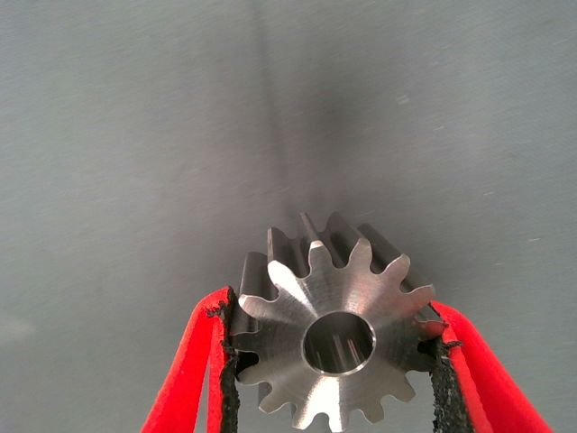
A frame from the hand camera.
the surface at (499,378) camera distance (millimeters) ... 66
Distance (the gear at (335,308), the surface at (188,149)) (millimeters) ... 82
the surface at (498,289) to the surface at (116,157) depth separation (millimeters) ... 24
